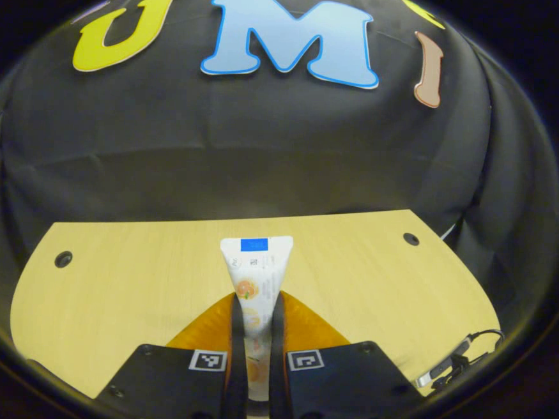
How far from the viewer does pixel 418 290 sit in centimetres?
35.7

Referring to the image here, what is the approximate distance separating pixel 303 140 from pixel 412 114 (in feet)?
1.183

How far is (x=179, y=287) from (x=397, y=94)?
71.5cm

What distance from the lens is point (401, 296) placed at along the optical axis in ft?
1.126

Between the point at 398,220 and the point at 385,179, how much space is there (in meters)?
0.175

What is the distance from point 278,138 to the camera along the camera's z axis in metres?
0.440

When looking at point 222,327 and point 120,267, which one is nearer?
point 222,327

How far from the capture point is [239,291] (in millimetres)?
109

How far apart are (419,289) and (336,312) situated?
0.238 meters

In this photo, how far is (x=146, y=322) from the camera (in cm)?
21.8

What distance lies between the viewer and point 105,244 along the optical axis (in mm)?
332

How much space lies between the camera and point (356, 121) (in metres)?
0.438

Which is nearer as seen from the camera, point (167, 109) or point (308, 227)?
point (167, 109)

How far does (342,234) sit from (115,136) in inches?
25.37

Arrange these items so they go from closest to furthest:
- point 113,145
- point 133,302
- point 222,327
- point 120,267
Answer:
point 222,327, point 133,302, point 120,267, point 113,145

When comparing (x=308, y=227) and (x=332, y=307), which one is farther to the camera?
(x=308, y=227)

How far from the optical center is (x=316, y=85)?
1.217 ft

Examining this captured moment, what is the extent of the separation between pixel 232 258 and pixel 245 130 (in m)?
0.388

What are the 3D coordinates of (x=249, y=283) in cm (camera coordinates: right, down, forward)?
(-1.6, 4.7, 10.7)

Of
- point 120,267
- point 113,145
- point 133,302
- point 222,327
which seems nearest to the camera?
point 222,327

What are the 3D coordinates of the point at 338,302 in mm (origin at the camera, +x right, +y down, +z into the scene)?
(114, 193, 327)

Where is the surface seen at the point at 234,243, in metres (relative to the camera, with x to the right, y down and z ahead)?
(-0.024, 0.021, 0.106)

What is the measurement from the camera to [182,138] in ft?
1.287
